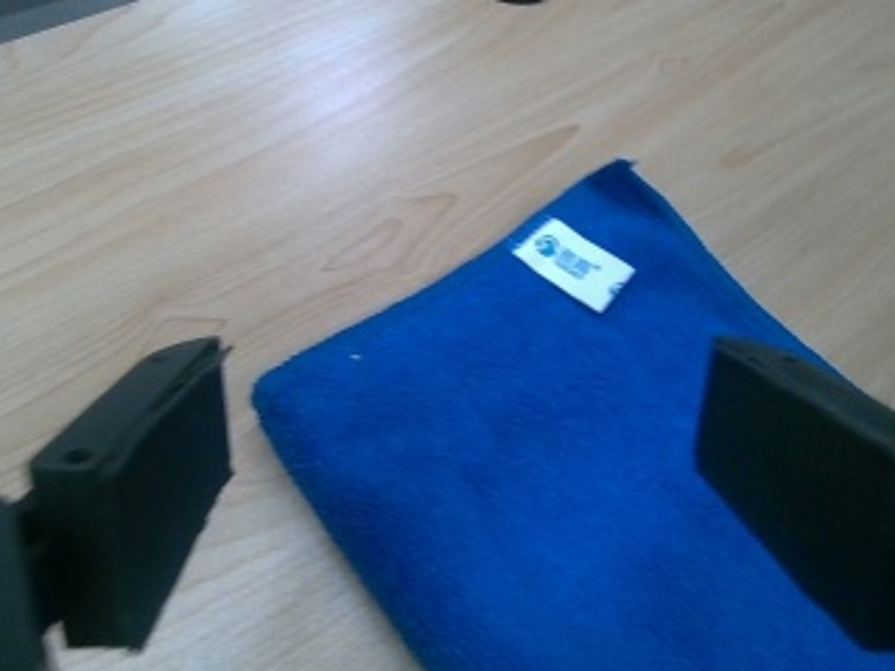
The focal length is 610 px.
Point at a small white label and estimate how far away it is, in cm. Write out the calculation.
Pixel: (563, 258)
Edges: (532, 235), (616, 291)
Size in the image = sqrt((616 - 532)^2 + (291 - 235)^2) = 101 px
True size: about 3.5 cm
Distance = focal length * true size / size in the image = 610 * 3.5 / 101 = 21.1 cm
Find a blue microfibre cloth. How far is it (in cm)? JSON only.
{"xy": [482, 426], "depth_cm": 18.2}
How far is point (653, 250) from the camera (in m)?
0.223
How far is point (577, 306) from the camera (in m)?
0.207
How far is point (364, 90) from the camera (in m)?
0.266
